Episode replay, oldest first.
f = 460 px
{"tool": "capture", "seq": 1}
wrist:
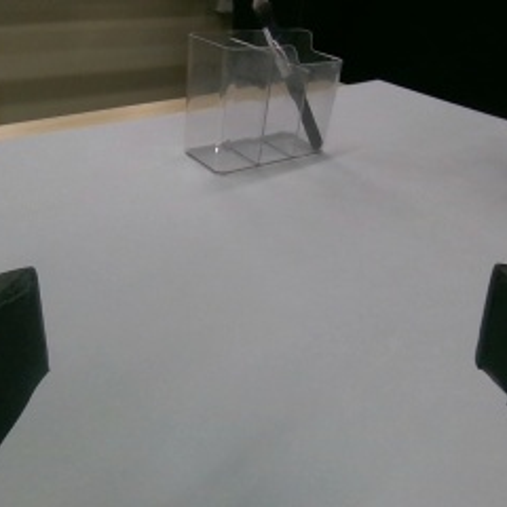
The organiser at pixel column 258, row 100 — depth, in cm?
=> 36.5
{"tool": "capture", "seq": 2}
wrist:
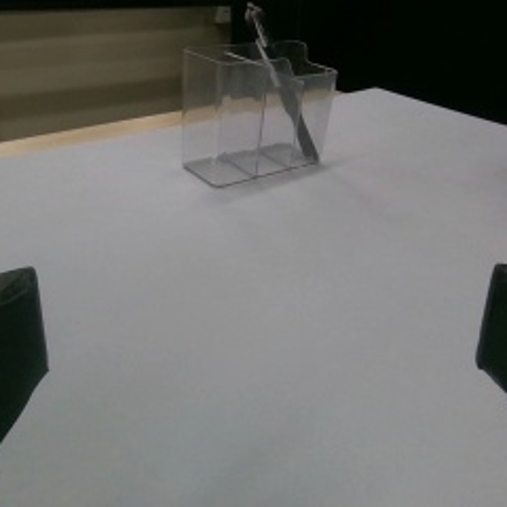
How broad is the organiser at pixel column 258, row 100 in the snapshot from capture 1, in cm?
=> 13.3
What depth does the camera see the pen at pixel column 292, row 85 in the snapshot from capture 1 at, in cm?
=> 37.5
